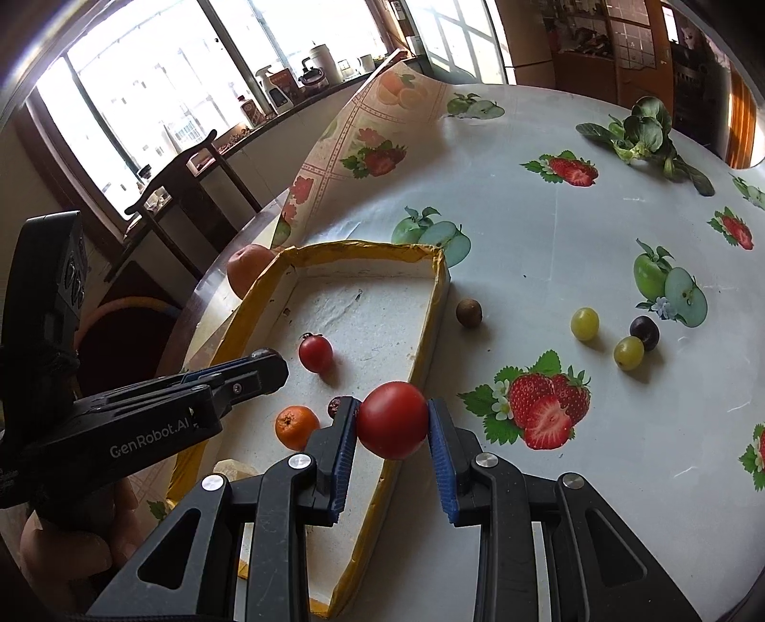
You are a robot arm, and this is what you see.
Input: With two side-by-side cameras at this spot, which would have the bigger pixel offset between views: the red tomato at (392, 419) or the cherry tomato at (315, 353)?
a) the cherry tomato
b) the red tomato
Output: b) the red tomato
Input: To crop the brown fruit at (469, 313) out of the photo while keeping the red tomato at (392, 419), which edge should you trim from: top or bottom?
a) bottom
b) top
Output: b) top
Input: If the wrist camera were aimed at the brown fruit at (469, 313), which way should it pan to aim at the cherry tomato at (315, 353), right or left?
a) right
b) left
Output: b) left
